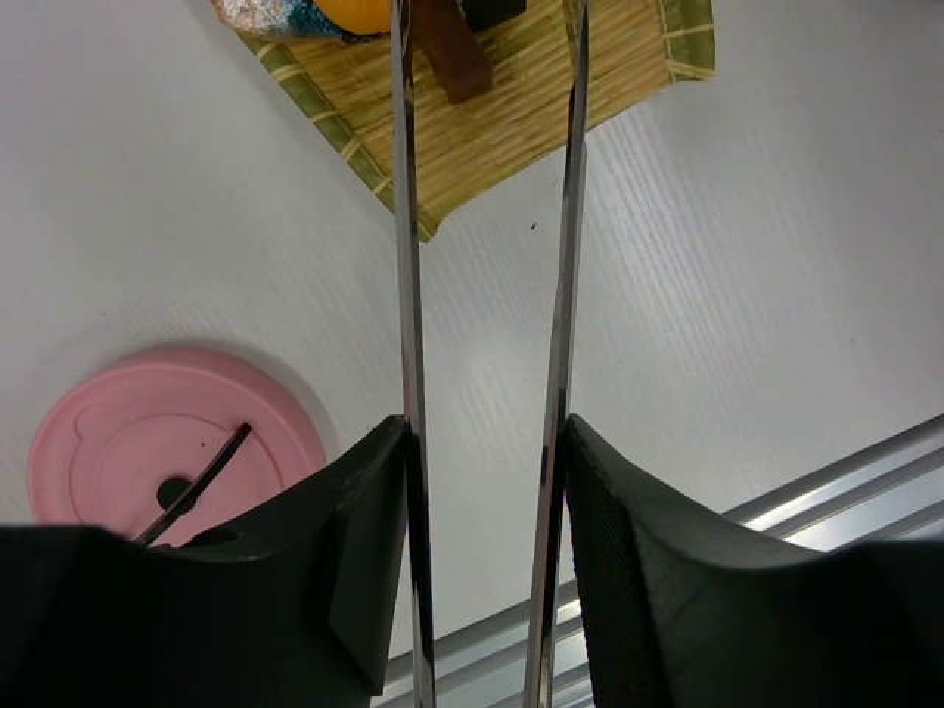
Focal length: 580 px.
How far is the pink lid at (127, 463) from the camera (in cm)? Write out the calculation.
Real size ≈ 11.6 cm
Endpoints: (33, 512), (282, 385)
Size in the image = √((282 − 33)² + (512 − 385)²) = 280 px
Depth = focal length × real size ÷ size in the image = 580 × 11.6 ÷ 280 = 24.0 cm
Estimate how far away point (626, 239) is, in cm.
25.2
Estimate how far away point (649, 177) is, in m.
0.25
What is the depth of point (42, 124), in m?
0.22
